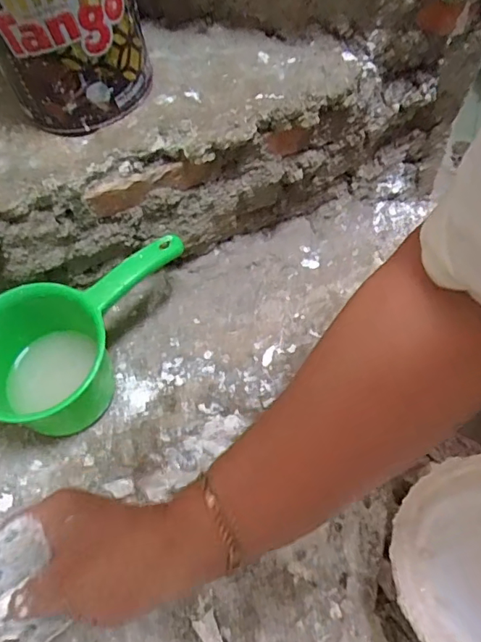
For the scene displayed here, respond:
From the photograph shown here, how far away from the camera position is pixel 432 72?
1.776ft

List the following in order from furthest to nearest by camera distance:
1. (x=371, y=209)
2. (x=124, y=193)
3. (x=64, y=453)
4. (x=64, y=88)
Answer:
(x=371, y=209), (x=64, y=453), (x=124, y=193), (x=64, y=88)

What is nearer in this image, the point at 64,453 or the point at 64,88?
the point at 64,88

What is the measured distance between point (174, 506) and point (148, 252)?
0.298 m

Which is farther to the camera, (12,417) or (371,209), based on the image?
(371,209)

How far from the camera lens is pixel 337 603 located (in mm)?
491

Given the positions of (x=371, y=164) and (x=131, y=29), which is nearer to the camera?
(x=131, y=29)

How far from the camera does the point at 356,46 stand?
0.525m

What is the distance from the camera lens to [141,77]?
1.566 feet

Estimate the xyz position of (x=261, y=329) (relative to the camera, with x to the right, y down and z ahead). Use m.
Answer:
(0.025, 0.008, 0.619)

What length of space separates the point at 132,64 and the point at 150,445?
39.4cm

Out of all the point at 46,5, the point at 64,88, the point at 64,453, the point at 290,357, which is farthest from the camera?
the point at 290,357

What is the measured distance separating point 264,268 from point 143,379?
0.212 meters

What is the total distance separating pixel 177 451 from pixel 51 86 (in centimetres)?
38.9

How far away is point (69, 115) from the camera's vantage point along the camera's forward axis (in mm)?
465

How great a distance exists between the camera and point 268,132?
0.510 meters

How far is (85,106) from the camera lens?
45.8 centimetres

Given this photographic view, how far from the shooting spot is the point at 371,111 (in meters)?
0.564

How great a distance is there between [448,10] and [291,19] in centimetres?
15.3

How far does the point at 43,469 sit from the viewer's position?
0.540m

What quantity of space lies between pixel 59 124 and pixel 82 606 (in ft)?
1.366

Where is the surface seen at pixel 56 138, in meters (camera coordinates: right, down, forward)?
(-0.185, -0.185, 0.482)

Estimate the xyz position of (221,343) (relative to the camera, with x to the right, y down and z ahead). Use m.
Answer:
(-0.024, 0.025, 0.606)
